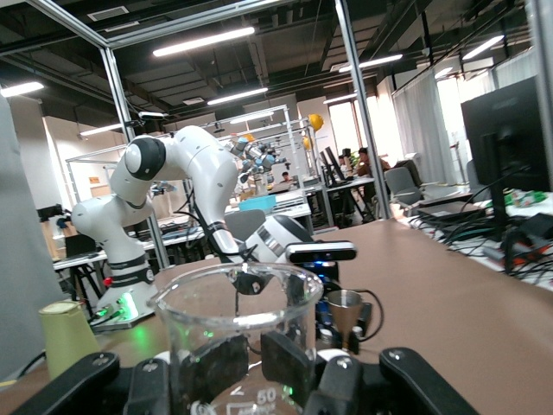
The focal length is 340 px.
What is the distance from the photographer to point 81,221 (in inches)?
36.36

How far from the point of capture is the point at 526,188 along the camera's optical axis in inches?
38.66

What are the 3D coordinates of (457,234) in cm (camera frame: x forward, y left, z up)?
(109.8, -59.2, -8.5)

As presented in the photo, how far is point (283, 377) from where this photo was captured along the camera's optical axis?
97 millimetres

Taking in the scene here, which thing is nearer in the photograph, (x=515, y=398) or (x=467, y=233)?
(x=515, y=398)

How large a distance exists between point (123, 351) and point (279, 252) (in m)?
0.544

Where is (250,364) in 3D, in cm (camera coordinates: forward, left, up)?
(9.5, 0.8, -4.4)

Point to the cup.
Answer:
[346,307]

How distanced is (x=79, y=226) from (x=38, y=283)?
1012mm

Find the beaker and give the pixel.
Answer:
[233, 303]

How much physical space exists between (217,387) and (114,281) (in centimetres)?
105.4

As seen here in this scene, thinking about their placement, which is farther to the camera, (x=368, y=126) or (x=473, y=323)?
(x=368, y=126)

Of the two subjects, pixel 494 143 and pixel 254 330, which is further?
pixel 494 143

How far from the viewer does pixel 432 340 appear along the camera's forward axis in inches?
23.25

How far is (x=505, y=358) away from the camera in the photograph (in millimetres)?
501

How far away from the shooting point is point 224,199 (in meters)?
0.681

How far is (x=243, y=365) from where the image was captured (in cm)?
9.5

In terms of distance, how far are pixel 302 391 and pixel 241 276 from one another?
0.180 ft

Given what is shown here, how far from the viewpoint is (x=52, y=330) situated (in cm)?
45.5
